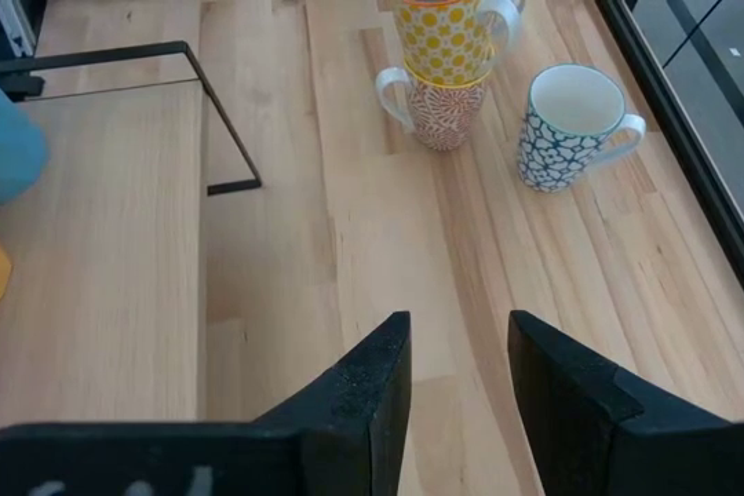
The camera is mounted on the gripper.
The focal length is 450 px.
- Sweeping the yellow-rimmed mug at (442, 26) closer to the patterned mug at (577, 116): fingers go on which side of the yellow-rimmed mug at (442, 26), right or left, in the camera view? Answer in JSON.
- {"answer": "left"}
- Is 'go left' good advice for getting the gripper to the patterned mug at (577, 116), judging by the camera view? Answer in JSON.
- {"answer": "no"}
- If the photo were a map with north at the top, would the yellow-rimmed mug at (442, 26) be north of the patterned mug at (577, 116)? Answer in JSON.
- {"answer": "yes"}
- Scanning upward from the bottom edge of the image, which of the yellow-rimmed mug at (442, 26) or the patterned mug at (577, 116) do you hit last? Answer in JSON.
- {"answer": "the yellow-rimmed mug"}
